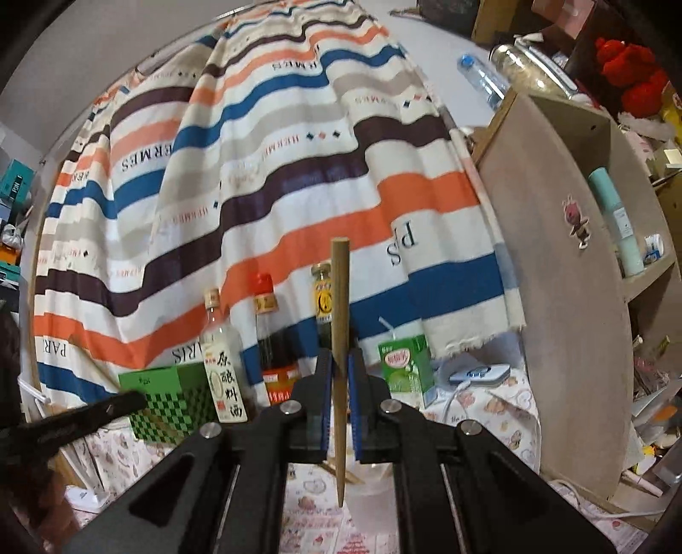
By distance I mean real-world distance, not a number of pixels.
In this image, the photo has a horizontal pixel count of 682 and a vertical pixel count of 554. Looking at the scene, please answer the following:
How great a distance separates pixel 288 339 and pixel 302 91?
1.698 feet

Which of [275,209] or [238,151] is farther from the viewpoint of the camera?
[238,151]

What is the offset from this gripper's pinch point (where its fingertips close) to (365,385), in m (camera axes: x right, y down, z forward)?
(0.008, -0.002, -0.041)

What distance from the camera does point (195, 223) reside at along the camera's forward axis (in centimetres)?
47.4

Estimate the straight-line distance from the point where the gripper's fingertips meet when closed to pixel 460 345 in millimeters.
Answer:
231

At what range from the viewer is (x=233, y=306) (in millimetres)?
431

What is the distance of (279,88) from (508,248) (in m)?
0.550

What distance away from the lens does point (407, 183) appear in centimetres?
33.9

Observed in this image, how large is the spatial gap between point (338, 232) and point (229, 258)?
19.9 centimetres

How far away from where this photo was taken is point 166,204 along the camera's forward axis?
42.5 cm

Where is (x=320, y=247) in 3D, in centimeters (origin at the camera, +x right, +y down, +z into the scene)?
(-3.0, -6.5, 41.9)

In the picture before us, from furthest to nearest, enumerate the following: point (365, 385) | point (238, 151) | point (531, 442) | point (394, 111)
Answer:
point (238, 151)
point (394, 111)
point (531, 442)
point (365, 385)

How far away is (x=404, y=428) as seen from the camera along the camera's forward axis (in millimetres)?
63

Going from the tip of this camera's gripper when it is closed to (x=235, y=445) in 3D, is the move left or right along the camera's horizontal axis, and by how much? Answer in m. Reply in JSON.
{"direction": "left", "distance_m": 0.029}

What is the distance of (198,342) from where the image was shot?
49.5cm

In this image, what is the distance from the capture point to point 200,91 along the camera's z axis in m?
0.463

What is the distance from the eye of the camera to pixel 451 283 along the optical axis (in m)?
0.311

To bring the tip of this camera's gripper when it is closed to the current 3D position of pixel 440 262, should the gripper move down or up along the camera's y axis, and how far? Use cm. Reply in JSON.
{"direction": "up", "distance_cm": 6.9}

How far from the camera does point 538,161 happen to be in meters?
0.199

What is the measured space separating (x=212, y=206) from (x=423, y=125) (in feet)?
1.495

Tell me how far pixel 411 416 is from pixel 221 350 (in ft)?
1.277

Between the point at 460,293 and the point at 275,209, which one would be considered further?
the point at 275,209

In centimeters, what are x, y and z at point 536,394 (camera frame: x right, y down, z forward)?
(29.3, 15.8, 28.0)

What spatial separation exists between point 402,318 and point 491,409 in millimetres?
207

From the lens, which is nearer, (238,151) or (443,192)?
(443,192)

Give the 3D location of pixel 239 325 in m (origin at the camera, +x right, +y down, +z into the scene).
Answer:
(-0.173, 0.065, 0.426)

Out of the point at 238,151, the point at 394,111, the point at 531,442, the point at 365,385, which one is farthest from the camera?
the point at 238,151
